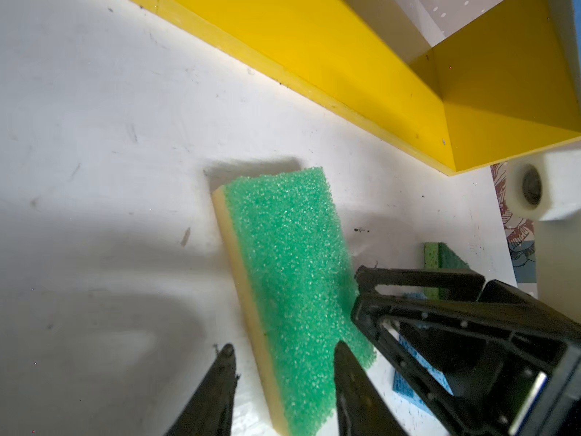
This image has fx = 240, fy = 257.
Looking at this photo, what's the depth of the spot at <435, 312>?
About 0.116 meters.
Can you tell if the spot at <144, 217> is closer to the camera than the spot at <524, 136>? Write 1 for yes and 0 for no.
1
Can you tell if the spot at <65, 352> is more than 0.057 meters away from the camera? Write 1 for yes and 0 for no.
1
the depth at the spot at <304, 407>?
About 0.113 meters.
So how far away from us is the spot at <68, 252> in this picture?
About 0.084 meters.
